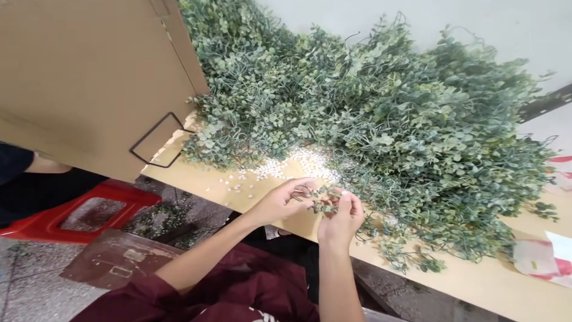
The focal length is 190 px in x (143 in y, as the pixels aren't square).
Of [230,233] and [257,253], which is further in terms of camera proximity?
[257,253]

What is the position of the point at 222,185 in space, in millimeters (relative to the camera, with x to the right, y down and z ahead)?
(-148, 77, 453)

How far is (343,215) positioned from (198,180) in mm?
338

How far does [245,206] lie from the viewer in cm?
42.9

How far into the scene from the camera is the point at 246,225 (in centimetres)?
33.5

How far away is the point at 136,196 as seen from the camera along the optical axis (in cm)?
100.1

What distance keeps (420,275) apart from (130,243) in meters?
0.77

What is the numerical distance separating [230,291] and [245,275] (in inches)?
2.23

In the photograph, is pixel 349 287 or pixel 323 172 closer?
pixel 349 287

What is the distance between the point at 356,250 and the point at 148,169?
1.766 feet

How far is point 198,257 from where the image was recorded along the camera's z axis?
31.8 centimetres

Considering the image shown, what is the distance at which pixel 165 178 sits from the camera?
1.504 ft

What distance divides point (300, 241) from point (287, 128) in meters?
0.42

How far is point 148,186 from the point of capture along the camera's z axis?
1185 mm

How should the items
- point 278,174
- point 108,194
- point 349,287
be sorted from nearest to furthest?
1. point 349,287
2. point 278,174
3. point 108,194

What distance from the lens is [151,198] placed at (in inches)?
43.57

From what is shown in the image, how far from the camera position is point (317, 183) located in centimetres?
49.0

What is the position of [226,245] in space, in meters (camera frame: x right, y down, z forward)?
(-0.105, 0.197, 0.335)

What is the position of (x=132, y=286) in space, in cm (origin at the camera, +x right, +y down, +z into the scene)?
(-23.7, 25.5, 29.0)

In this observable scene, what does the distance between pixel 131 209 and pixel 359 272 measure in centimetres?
131.0

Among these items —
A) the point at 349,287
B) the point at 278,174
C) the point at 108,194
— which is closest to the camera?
the point at 349,287

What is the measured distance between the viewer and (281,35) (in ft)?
1.73

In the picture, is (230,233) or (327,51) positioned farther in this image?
(327,51)
